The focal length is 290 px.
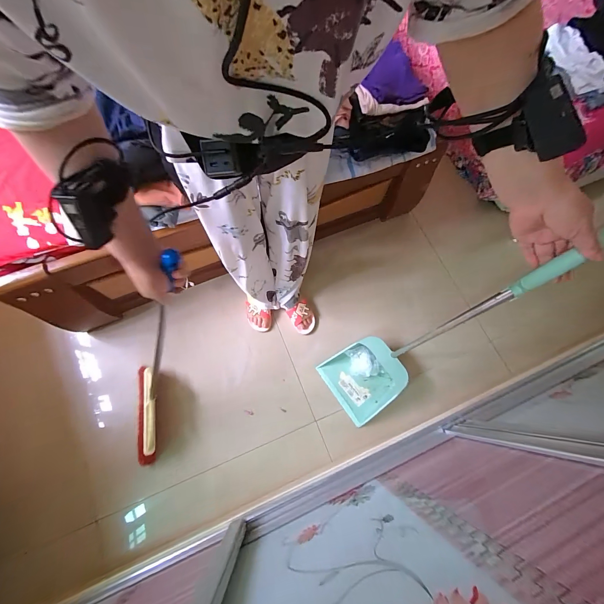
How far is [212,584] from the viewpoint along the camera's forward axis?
568mm

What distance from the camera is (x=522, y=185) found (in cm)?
35.1

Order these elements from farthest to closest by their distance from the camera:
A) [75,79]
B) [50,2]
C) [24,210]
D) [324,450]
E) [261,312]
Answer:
[261,312], [324,450], [24,210], [75,79], [50,2]

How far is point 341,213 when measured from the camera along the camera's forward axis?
1.375 m

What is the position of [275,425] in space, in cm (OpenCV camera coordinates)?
(-9.6, 44.8, 106.0)

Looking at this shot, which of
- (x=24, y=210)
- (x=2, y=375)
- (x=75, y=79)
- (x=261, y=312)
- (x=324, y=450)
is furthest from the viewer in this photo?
(x=2, y=375)

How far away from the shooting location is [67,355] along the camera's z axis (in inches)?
67.54

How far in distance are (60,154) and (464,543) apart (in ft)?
2.483

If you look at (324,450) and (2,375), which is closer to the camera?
(324,450)

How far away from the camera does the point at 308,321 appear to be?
1187mm

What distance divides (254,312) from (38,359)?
1.289 metres

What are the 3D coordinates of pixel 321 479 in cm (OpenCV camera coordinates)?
(6.3, 55.8, 92.1)

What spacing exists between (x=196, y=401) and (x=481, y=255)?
174.0 centimetres

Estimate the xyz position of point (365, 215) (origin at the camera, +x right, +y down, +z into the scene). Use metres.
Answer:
(0.288, -0.390, 1.324)

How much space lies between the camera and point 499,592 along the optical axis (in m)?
0.350

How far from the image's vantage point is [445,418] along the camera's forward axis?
3.338 ft

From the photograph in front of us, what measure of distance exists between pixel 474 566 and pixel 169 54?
2.229ft

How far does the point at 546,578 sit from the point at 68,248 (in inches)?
45.77

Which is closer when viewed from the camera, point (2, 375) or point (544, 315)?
point (544, 315)

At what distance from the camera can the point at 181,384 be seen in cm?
115.0

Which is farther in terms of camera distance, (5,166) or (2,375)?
(2,375)

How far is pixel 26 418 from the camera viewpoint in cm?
136.4

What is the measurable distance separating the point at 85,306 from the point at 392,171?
3.990ft
